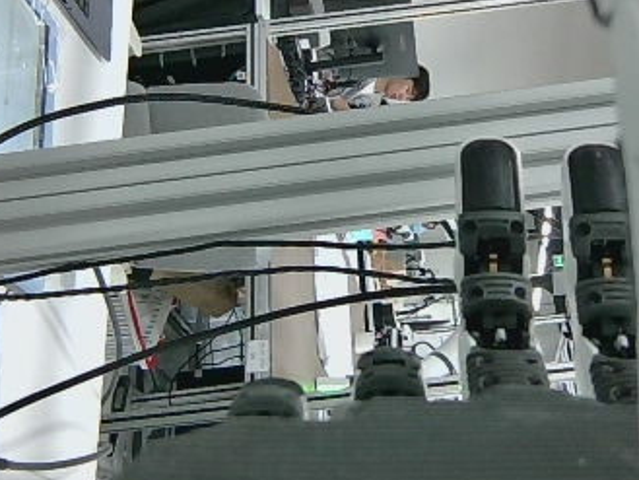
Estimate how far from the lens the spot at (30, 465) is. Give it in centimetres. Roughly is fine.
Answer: Looks like 97 centimetres.
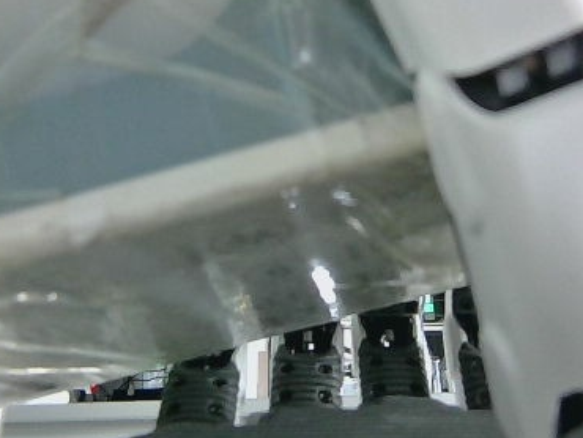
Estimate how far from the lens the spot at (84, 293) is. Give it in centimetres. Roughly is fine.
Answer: Looks like 12 centimetres.
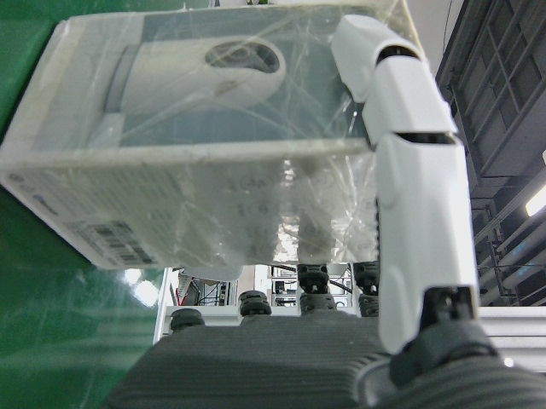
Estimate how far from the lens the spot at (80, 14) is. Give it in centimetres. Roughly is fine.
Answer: Looks like 20 centimetres.
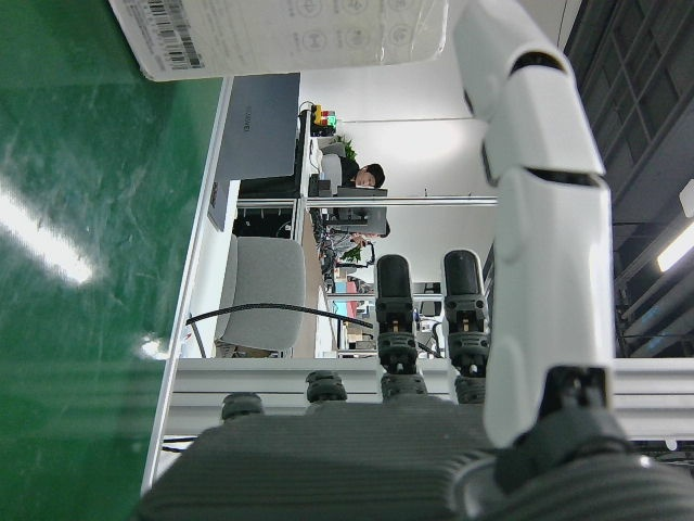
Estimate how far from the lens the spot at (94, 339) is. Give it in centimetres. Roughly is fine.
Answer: Looks like 20 centimetres.
